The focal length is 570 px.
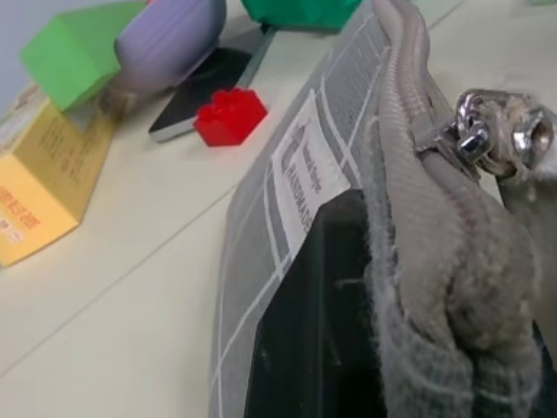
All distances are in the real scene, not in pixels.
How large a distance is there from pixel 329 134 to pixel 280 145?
1.57 inches

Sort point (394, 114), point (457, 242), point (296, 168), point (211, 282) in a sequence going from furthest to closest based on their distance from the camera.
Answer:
point (211, 282) → point (296, 168) → point (394, 114) → point (457, 242)

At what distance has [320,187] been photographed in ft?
0.46

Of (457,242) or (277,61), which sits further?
(277,61)

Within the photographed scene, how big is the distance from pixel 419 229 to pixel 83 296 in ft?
0.86

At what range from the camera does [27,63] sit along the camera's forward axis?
1.275ft

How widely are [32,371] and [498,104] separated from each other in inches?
9.84

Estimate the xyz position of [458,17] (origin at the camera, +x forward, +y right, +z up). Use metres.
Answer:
(0.307, 0.102, 0.108)

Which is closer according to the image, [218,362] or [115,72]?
[218,362]

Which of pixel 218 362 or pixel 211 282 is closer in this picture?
pixel 218 362

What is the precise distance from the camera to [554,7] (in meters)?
0.26

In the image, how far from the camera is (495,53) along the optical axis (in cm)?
25.7

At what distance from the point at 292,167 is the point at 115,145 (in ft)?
0.99

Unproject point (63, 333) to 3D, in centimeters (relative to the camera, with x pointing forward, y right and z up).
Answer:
(27.7, -10.0, -5.8)

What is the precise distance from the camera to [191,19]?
407 mm

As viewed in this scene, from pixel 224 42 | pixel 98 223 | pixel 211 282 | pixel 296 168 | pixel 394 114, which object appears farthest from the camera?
pixel 224 42

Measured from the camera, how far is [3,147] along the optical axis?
0.35 metres

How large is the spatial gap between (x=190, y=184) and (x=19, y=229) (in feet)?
0.38

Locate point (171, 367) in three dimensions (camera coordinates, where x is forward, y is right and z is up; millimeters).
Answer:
(216, -39, -58)

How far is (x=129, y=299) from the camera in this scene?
269mm

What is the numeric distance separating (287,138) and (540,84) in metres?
0.12

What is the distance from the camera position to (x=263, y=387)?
0.217 feet

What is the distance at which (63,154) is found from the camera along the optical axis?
381mm
